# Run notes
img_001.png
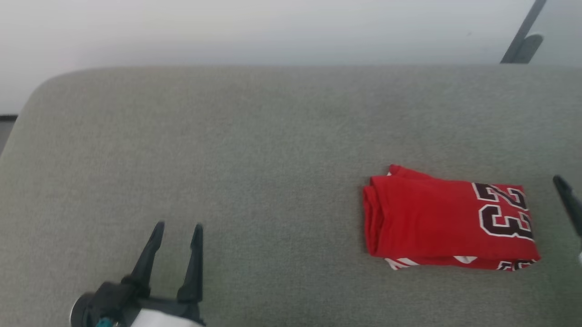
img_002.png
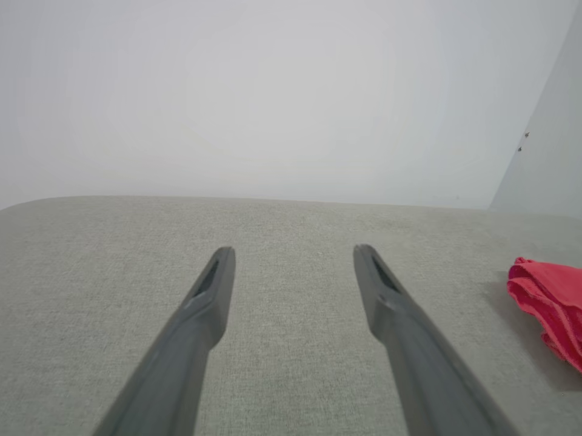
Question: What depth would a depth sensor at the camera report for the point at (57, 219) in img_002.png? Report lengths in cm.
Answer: 34.6 cm.

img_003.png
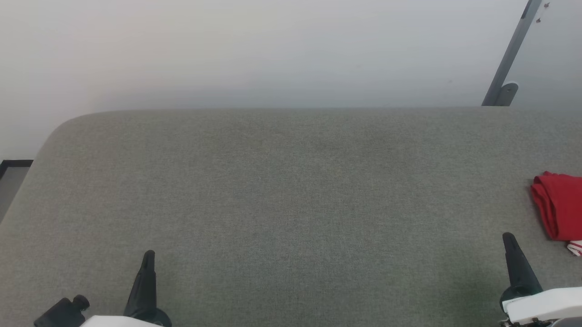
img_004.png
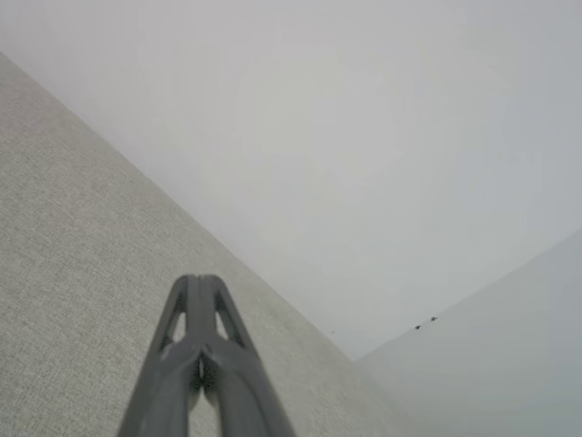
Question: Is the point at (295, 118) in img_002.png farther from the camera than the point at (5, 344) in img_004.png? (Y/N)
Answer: Y.

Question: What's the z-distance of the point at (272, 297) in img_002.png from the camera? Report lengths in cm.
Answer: 25.7 cm.

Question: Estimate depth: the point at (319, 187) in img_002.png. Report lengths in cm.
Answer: 64.9 cm.

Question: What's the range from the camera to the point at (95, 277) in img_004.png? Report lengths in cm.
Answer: 23.8 cm.

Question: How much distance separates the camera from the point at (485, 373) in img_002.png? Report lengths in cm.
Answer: 21.3 cm.

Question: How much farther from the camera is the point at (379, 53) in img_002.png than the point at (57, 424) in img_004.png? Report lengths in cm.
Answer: 36.3 cm.

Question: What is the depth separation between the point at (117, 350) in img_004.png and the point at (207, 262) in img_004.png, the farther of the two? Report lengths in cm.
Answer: 15.0 cm.

